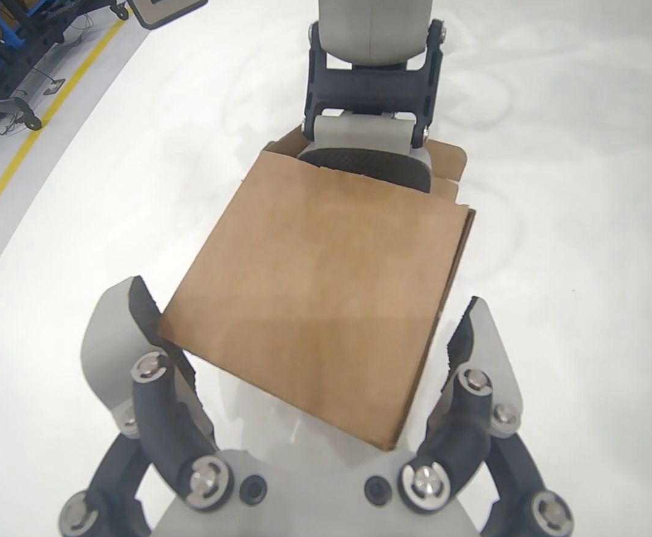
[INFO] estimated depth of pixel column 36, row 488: 14.0 centimetres
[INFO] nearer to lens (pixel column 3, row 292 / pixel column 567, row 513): pixel column 567, row 513
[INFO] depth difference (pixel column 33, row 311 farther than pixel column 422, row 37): 9.3 centimetres
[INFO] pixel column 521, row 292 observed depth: 16.2 centimetres
